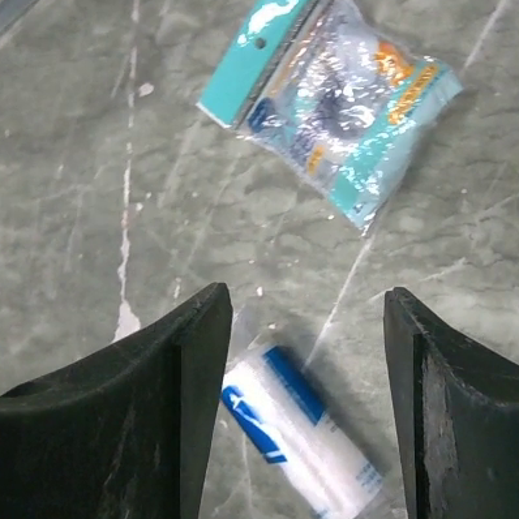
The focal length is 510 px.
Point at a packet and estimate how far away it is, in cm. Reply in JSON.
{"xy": [309, 82], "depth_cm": 21.3}
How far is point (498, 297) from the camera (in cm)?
20.6
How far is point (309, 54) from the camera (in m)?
0.214
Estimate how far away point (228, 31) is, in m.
0.239
